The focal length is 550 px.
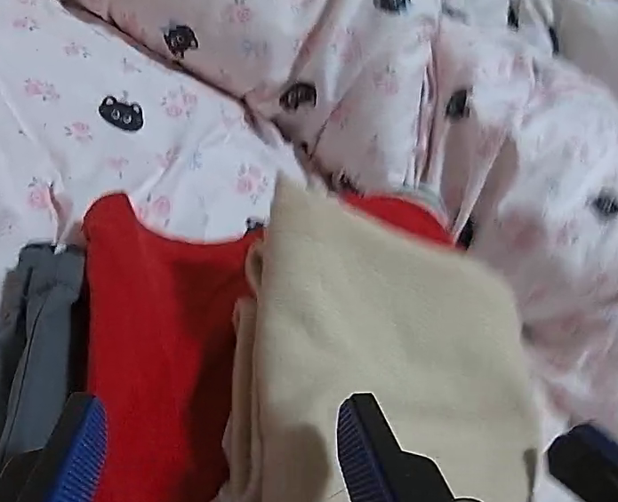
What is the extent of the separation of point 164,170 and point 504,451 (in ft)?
0.84

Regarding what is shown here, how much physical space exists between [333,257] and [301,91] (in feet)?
0.87

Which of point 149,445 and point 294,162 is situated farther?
point 294,162

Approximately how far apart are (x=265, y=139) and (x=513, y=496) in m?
0.32

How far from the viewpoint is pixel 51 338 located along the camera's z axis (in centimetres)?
16.8

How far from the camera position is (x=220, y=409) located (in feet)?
0.56

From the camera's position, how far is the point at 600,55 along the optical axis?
27.59 inches

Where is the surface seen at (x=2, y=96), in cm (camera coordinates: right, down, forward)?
(-17.9, -9.5, 28.0)

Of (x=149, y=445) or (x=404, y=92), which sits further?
(x=404, y=92)

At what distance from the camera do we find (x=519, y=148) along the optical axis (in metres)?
0.39

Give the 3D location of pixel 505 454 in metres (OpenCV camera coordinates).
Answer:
(0.072, 0.071, 0.177)

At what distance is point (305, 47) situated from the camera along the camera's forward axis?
40.2 centimetres

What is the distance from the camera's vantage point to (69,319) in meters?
0.18

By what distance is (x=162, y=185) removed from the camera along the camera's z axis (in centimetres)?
32.6

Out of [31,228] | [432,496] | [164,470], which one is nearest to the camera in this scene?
[432,496]

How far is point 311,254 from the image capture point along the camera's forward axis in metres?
0.18

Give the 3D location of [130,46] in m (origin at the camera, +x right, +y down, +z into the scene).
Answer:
(-0.137, -0.165, 0.398)

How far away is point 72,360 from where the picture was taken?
6.58 inches

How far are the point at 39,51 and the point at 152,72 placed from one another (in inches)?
3.34

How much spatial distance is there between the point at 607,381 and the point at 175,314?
40.3cm

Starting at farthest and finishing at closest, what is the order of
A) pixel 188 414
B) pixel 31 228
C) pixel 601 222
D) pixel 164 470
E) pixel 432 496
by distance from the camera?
pixel 601 222, pixel 31 228, pixel 188 414, pixel 164 470, pixel 432 496

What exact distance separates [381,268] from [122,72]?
26.6 cm

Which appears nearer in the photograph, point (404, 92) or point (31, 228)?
point (31, 228)
